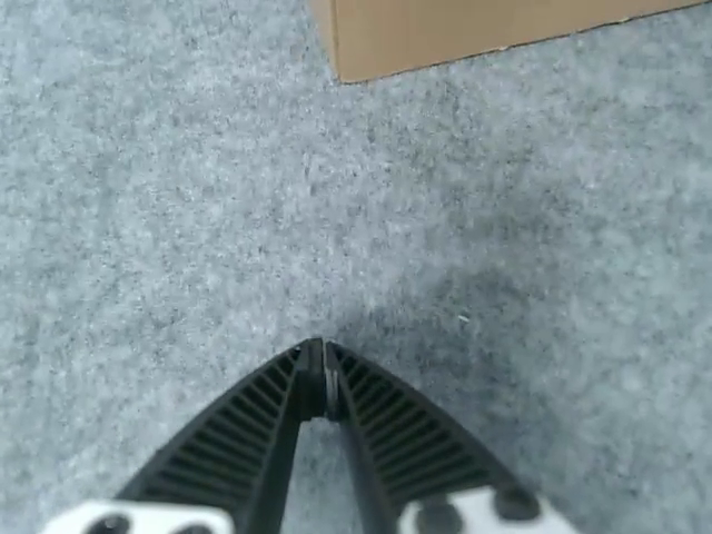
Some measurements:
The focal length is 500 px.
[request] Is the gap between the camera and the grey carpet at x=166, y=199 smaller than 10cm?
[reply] No
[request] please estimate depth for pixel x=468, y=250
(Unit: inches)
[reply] Approximately 6.5in
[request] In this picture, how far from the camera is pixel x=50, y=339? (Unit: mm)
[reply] Approximately 162mm
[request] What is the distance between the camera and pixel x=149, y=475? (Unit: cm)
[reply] Approximately 8.4cm
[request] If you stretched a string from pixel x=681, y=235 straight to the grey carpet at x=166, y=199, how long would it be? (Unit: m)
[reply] Approximately 0.171m
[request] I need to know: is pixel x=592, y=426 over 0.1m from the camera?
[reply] Yes
